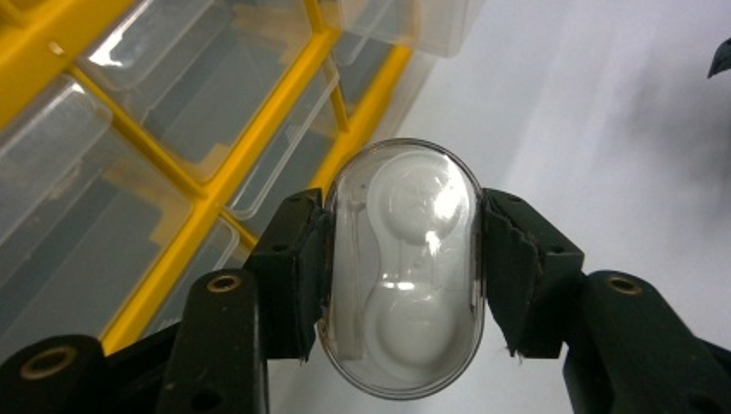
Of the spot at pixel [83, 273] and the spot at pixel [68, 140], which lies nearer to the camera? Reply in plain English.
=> Looks like the spot at pixel [68, 140].
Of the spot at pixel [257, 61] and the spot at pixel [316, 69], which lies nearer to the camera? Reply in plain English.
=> Looks like the spot at pixel [257, 61].
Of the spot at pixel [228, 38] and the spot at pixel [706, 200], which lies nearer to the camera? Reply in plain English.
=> Looks like the spot at pixel [228, 38].
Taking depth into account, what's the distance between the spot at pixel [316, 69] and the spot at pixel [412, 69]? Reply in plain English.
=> 0.164m or so.
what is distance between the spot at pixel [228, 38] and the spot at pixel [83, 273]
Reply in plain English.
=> Around 0.116m, point to point.
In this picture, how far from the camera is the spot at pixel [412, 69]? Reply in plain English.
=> 0.362m, roughly.
